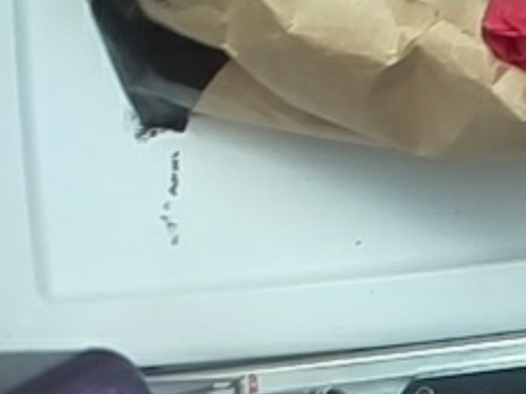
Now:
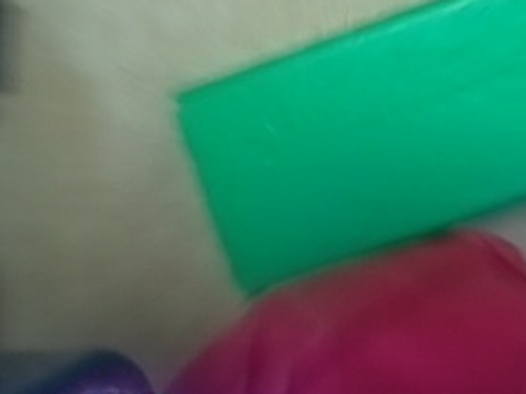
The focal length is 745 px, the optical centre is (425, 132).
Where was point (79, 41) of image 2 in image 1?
out of view
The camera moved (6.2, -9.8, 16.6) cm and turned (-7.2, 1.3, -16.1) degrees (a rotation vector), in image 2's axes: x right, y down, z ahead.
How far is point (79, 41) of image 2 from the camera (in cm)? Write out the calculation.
In image 1: out of view, so can't triangulate
Depth: about 10.7 cm
